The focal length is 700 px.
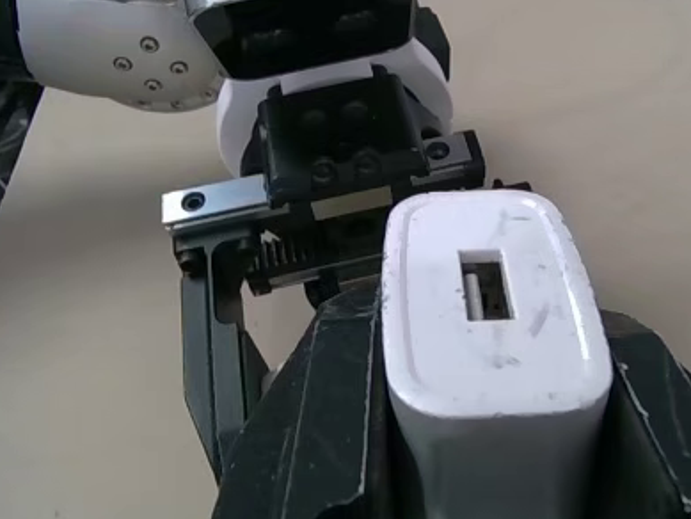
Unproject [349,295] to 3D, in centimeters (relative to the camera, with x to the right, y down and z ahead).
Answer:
(0.1, 0.4, 8.6)

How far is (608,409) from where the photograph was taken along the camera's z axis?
0.068 meters

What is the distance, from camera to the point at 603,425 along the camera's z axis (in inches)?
2.70

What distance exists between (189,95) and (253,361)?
0.125 meters

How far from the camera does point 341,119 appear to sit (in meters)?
0.173

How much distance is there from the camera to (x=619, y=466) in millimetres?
65

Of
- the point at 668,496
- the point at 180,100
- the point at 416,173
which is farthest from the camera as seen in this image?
the point at 180,100

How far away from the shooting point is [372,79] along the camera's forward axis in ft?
0.588

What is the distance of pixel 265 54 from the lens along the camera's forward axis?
0.152 meters

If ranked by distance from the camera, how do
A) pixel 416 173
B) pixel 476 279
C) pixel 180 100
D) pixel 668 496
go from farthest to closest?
pixel 180 100 > pixel 416 173 > pixel 476 279 > pixel 668 496

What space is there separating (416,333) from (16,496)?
6.95 inches

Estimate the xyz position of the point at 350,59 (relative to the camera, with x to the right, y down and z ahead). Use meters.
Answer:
(0.002, -0.048, 0.169)

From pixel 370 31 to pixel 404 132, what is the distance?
0.088 feet

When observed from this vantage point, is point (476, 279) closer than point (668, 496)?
No

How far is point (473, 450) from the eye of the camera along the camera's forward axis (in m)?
0.067

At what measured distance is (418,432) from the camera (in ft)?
0.219

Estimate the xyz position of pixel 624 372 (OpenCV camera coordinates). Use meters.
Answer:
(0.028, 0.011, 0.068)

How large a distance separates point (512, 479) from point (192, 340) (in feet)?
0.331

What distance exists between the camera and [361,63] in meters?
0.177

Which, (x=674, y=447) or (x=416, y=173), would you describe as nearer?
(x=674, y=447)

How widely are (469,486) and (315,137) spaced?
114 millimetres

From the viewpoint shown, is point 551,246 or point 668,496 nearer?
point 668,496

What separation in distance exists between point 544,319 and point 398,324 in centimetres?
1.5
